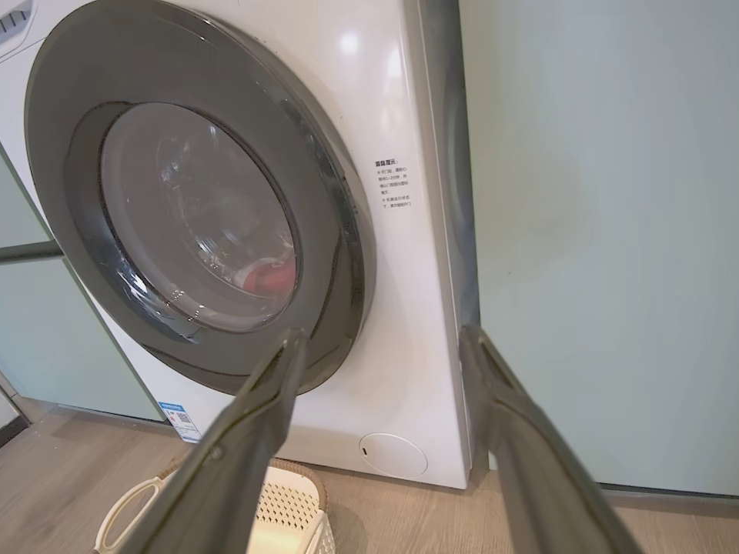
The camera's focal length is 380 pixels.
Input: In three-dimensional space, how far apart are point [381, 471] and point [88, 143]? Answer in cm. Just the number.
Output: 62.5
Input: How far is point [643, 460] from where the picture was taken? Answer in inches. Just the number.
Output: 17.8
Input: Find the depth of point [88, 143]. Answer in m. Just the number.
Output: 0.453
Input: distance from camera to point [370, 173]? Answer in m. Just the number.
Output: 0.366
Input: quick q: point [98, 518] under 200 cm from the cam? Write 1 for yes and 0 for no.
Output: 1
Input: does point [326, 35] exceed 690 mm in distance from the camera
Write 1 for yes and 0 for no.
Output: 0
